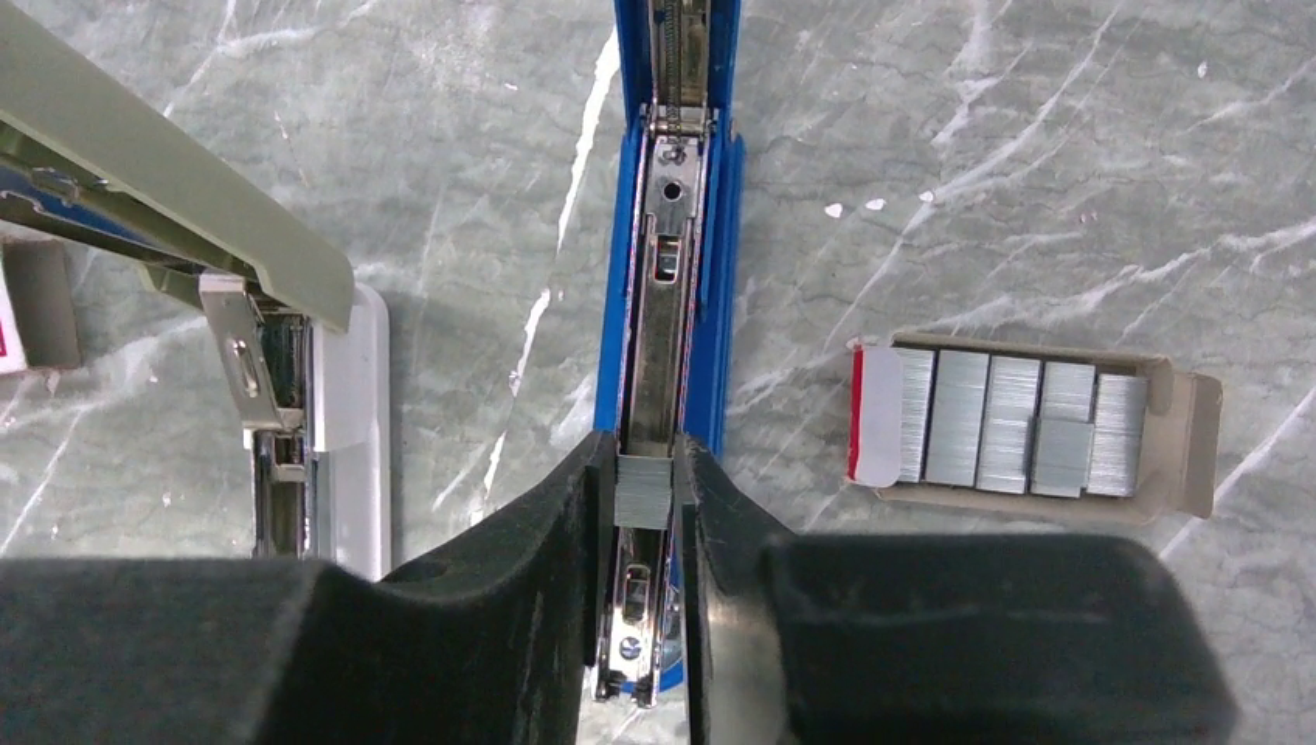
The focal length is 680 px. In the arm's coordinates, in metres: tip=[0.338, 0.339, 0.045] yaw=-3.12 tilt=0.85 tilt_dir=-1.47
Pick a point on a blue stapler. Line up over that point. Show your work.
Blue stapler: at (685, 263)
Going straight down, the gripper lands at: (645, 452)
Gap right in the picture ≈ 0.008 m
Gap up in the picture ≈ 0.043 m
Picture right, in the arm's axes = (cos(yaw), sin(yaw)) = (cos(-3.12), sin(-3.12)) = (-1.000, -0.022)
Picture up, in the arm's axes = (-sin(yaw), cos(yaw)) = (0.022, -1.000)
Move = gap right * picture right + gap up * picture up = 0.008 * (-1.000, -0.022) + 0.043 * (0.022, -1.000) = (-0.007, -0.043) m
Goal = tip + move = (0.338, 0.339) + (-0.007, -0.043) = (0.331, 0.296) m
Distance to move = sqrt((-0.007)^2 + (-0.043)^2) = 0.044 m
Already lined up (within 0.02 m)? 0.044 >= 0.02, so no
